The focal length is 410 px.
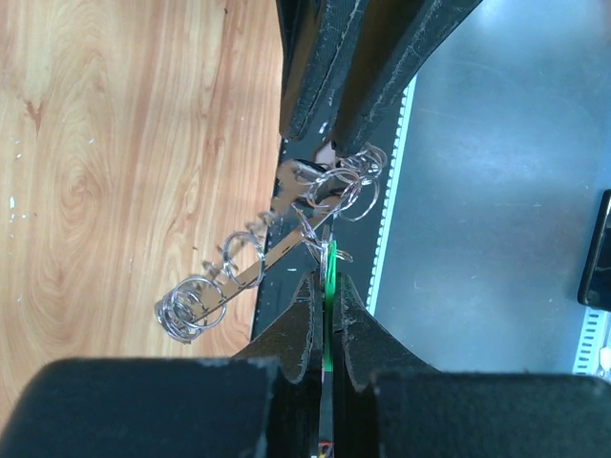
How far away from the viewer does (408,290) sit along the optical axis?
1.514 feet

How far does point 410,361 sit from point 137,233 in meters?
0.34

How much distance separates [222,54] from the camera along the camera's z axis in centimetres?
37.9

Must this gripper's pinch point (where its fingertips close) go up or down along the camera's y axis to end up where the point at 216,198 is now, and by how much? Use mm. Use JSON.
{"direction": "up", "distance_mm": 47}

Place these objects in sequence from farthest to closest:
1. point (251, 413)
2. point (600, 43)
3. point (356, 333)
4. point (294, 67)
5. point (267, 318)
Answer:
point (600, 43)
point (267, 318)
point (294, 67)
point (356, 333)
point (251, 413)

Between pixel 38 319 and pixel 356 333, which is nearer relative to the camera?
pixel 356 333

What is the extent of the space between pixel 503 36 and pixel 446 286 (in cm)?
29.8

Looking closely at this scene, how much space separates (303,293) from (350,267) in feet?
1.04

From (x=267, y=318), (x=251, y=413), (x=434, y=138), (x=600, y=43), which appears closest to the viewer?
(x=251, y=413)

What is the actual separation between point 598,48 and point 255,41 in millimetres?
444

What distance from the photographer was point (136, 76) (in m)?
0.36

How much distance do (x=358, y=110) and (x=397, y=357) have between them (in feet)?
0.27

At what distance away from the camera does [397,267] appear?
0.45 m

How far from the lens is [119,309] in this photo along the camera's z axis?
1.245 ft

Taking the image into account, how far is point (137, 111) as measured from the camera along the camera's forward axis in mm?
365

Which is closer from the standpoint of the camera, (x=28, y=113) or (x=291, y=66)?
(x=291, y=66)

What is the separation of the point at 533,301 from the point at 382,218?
0.834ft

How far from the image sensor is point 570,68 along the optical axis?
495 millimetres

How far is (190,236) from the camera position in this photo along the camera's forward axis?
39.0cm

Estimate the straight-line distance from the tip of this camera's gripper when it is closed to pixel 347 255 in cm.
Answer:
27.3

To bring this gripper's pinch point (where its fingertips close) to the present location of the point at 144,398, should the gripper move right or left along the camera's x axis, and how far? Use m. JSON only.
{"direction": "left", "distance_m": 0.021}

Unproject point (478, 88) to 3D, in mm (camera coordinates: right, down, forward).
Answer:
(198, -161, 459)

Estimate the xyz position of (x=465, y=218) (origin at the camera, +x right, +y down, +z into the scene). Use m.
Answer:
(0.188, -0.013, 0.474)

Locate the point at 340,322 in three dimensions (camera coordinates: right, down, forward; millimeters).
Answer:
(9, 23, 100)

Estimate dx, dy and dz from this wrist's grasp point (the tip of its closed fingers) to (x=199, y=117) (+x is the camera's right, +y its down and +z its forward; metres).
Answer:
(-0.104, -0.119, 0.231)

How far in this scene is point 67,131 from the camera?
35.1 cm

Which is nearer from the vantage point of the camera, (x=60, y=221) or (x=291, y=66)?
(x=291, y=66)
